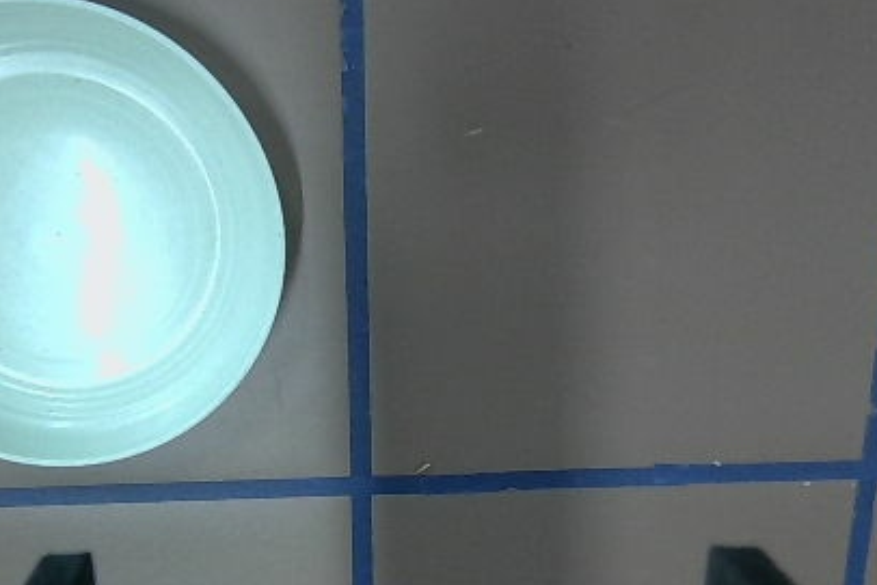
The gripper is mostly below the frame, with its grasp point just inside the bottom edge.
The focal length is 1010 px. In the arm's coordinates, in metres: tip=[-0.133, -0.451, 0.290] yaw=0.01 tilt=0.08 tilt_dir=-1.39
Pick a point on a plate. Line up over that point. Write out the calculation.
Plate: pixel (46, 225)
Going straight down, the gripper lands at: (358, 228)
Offset right in the image ≈ -0.135 m
Offset up in the image ≈ 0.005 m
Image right, in the arm's axes = (cos(yaw), sin(yaw)) = (cos(0.01), sin(0.01)) = (1.000, 0.010)
Image up, in the arm's axes = (-sin(yaw), cos(yaw)) = (-0.010, 1.000)
Move = offset right × image right + offset up × image up = -0.135 × (1.000, 0.010) + 0.005 × (-0.010, 1.000) = (-0.135, 0.004) m
New position = tip + move = (-0.133, -0.451) + (-0.135, 0.004) = (-0.268, -0.447) m
Distance to move = √((-0.135)² + 0.004²) = 0.135 m
Lined up before the move (within 0.02 m)? 0.135 ≥ 0.02, so no
